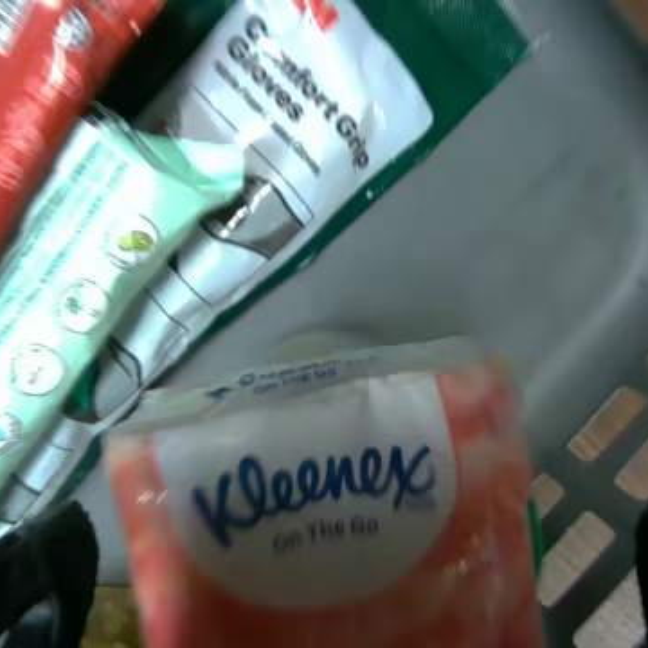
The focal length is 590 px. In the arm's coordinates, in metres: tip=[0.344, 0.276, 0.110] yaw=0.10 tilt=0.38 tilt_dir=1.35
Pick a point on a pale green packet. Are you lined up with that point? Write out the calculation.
Pale green packet: at (123, 200)
Where the gripper would land: (365, 531)
Gap right in the picture ~ -0.050 m
Gap up in the picture ~ 0.058 m
Picture right, in the arm's axes = (cos(yaw), sin(yaw)) = (cos(0.10), sin(0.10)) = (0.995, 0.100)
Picture up, in the arm's axes = (-sin(yaw), cos(yaw)) = (-0.100, 0.995)
Move = gap right * picture right + gap up * picture up = -0.050 * (0.995, 0.100) + 0.058 * (-0.100, 0.995) = (-0.056, 0.053) m
New position = tip + move = (0.344, 0.276) + (-0.056, 0.053) = (0.288, 0.329) m
Distance to move = sqrt((-0.056)**2 + 0.053**2) = 0.077 m
Lined up (within 0.02 m)? 0.077 >= 0.02, so no
